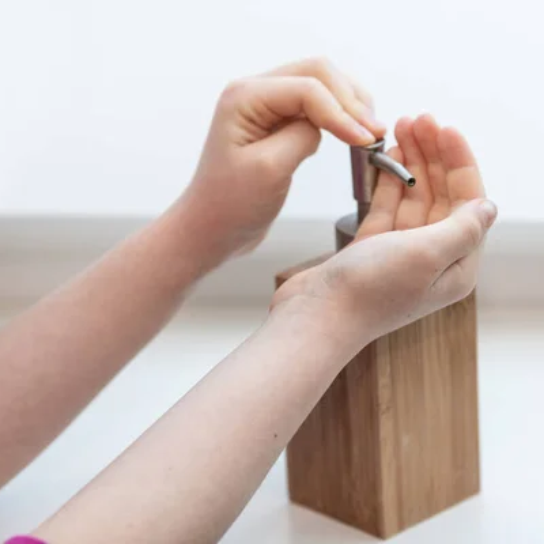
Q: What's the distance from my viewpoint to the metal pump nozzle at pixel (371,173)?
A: 31.9 inches.
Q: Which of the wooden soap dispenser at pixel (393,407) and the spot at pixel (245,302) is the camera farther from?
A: The spot at pixel (245,302).
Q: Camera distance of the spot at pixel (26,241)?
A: 41.2 inches.
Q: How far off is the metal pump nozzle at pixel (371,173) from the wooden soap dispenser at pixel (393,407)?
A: 4.5 inches.
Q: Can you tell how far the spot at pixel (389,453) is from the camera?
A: 30.7 inches.
